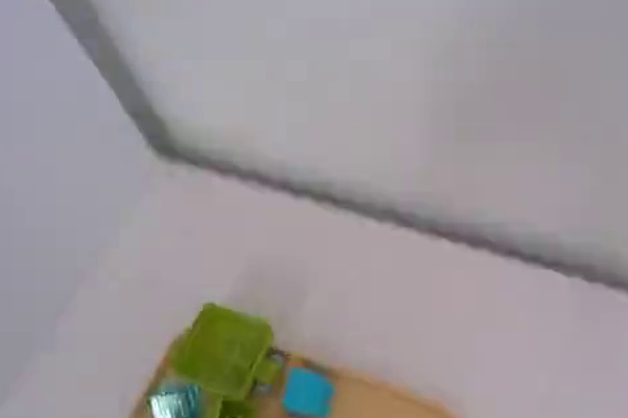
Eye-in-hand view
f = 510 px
[request] How much is the width of the green block at pixel (226, 344)? Report lengths in m. A rough figure will do.
[reply] About 0.07 m.
